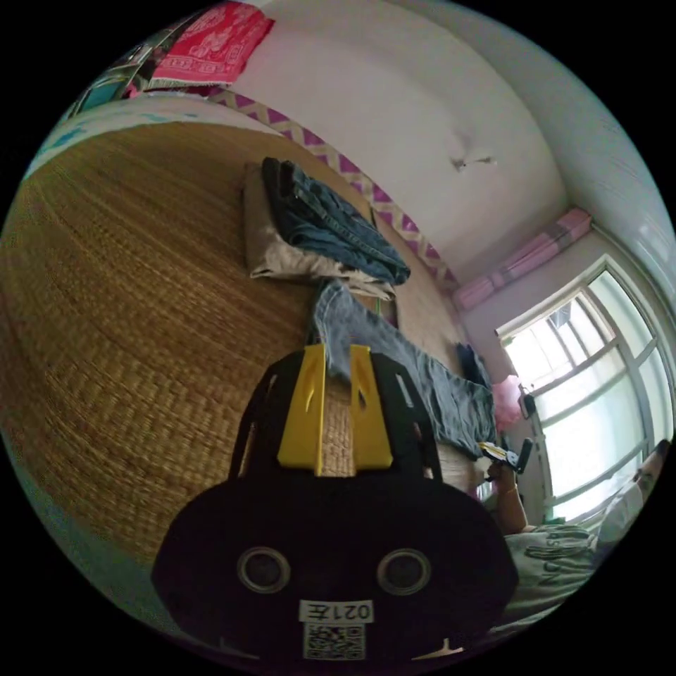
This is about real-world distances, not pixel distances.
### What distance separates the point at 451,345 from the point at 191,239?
about 55.5 inches

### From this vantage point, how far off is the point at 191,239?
about 9.4 inches

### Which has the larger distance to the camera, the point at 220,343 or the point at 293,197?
the point at 293,197

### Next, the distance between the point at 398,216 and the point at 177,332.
about 99.0 inches

